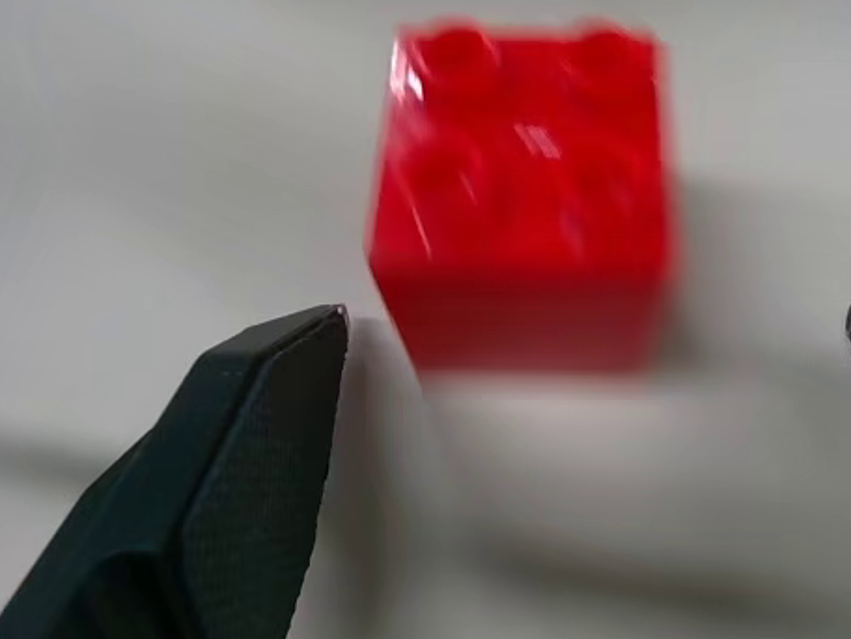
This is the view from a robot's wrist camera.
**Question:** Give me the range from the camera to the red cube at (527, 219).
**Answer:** 7.9cm

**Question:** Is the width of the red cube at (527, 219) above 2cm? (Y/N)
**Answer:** Y

